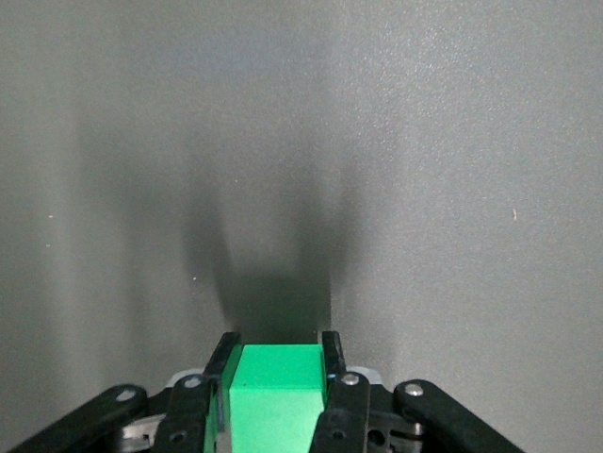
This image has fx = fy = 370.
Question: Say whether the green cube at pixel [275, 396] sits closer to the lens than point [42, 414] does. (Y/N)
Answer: Y

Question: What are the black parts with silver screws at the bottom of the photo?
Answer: Robot gripper fingers

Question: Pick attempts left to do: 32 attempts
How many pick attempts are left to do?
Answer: 32 attempts

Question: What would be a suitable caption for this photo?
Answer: A black gripper holds a bright green block over a plain grey surface.

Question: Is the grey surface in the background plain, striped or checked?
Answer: Plain

